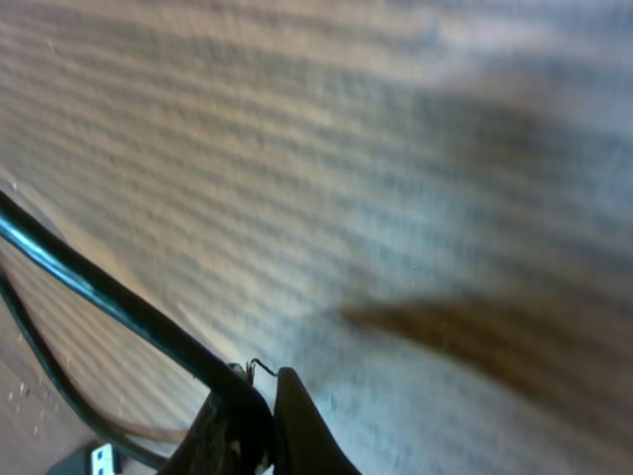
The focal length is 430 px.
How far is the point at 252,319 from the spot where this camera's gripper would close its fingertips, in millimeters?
37

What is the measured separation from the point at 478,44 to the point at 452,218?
40mm

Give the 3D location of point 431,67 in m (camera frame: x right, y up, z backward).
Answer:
(0.027, 0.040, -0.105)

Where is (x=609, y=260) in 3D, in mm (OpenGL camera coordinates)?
(62, -5, -97)

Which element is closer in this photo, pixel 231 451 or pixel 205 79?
pixel 231 451

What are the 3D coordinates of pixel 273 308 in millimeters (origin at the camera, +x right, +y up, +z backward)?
(-13, -21, -126)

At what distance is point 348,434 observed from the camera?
12.2 centimetres

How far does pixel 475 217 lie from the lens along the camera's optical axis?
0.105m

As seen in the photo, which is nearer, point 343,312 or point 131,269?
point 343,312

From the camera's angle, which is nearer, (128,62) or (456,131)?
(456,131)

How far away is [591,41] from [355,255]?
6.8 cm

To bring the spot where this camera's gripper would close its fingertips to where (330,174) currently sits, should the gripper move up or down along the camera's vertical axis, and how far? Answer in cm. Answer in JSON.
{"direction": "up", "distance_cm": 5.1}

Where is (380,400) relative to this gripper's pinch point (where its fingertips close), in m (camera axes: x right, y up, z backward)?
(0.027, -0.010, -0.023)

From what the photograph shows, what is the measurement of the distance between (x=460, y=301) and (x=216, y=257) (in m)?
0.071

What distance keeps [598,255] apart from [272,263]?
0.255ft

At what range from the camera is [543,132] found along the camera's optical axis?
3.88 inches

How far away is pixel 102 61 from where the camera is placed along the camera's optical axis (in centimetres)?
14.0

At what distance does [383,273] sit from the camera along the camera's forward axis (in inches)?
4.49

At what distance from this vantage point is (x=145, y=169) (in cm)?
13.8

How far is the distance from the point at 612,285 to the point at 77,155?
16.4cm

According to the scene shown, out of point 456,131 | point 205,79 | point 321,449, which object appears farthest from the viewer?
point 205,79

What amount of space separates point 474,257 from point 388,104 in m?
0.043

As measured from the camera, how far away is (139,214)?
141mm

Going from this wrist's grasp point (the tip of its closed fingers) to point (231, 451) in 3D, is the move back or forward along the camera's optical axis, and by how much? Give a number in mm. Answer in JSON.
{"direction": "back", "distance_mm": 27}

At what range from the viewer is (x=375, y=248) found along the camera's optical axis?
11.4cm

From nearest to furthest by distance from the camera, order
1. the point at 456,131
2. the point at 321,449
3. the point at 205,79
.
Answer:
the point at 321,449 → the point at 456,131 → the point at 205,79

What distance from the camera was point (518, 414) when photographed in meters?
0.106
